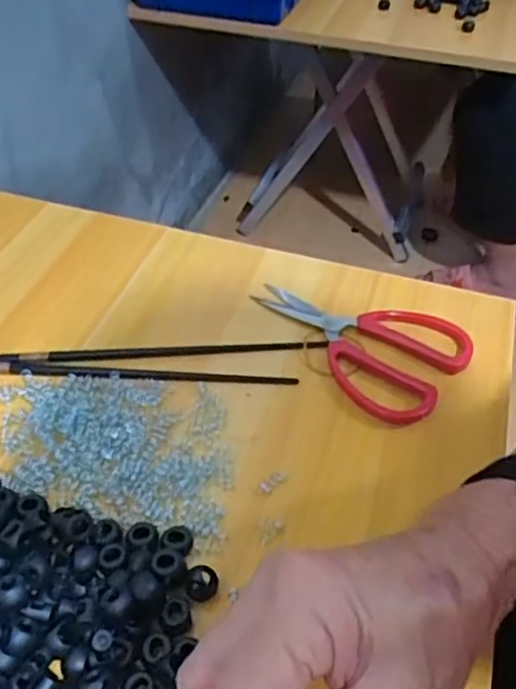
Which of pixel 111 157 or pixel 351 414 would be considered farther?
pixel 111 157

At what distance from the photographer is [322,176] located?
4.968ft

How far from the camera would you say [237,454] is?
0.395 m

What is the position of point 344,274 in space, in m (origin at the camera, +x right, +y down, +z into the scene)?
(0.072, -0.058, 0.523)

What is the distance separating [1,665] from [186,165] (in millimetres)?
1190

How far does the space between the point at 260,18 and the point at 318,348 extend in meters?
0.685

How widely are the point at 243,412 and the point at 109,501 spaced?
0.341 ft

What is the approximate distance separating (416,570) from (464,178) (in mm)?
1054

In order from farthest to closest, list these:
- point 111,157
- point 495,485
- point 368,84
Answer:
point 368,84 > point 111,157 > point 495,485

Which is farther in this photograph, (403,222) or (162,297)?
(403,222)

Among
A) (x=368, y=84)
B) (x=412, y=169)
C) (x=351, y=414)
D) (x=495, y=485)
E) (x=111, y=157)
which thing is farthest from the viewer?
(x=412, y=169)

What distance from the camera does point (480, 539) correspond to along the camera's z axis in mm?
254

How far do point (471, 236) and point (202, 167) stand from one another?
0.627 meters

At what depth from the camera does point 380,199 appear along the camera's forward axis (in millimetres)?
1322

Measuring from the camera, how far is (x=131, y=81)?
1.028 meters

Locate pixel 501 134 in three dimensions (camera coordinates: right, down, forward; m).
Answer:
(0.395, -0.340, 1.021)

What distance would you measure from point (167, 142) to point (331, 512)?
3.372 ft

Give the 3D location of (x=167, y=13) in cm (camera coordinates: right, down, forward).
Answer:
(-13.4, -48.7, 93.2)

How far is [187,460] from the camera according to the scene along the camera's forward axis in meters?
0.389

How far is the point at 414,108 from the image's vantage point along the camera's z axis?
50.65 inches

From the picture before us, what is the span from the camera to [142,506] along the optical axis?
0.366m

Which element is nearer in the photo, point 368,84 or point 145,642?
point 145,642

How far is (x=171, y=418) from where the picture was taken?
41.2 cm
